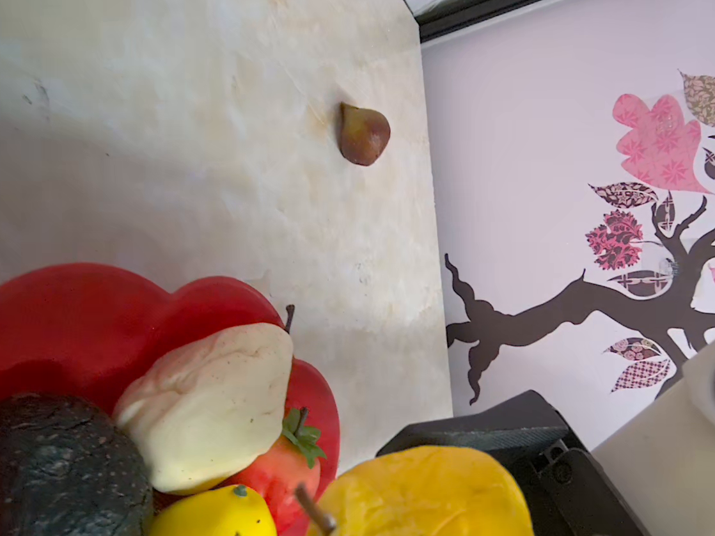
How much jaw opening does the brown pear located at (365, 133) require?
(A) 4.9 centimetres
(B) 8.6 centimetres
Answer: (A)
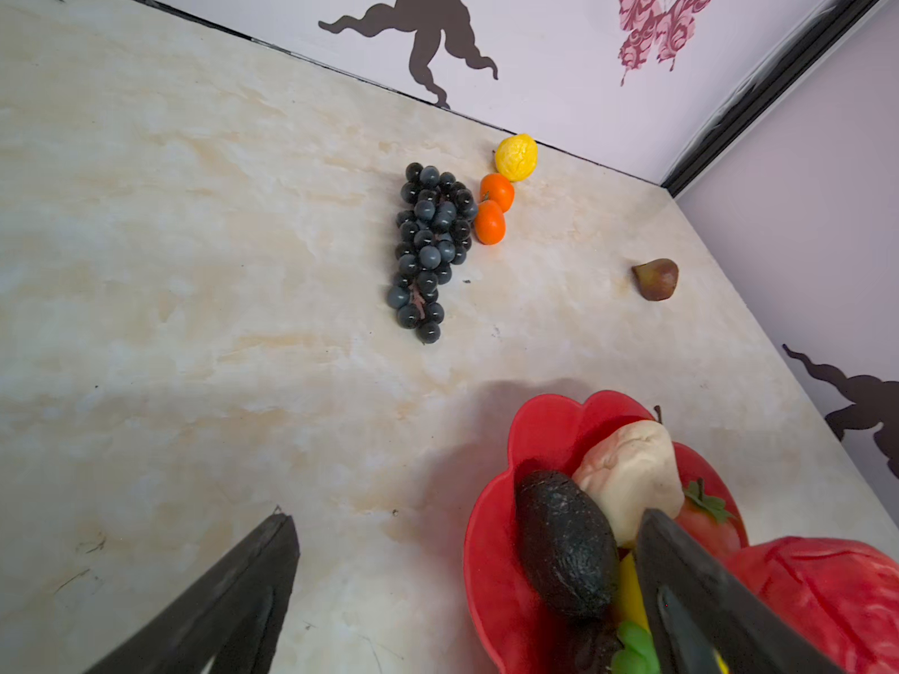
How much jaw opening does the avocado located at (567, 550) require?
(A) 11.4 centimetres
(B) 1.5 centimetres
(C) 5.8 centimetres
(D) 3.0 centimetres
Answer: (C)
